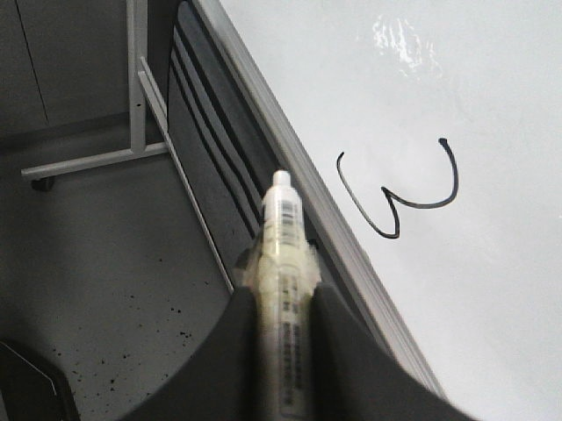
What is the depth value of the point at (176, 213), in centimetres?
Around 120.0 cm.
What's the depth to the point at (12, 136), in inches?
Around 42.6 in.
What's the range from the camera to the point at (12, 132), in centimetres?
Around 107.2 cm.
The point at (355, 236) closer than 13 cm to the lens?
No.
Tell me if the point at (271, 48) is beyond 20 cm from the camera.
Yes.
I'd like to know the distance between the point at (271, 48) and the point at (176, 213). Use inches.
Around 34.8 in.
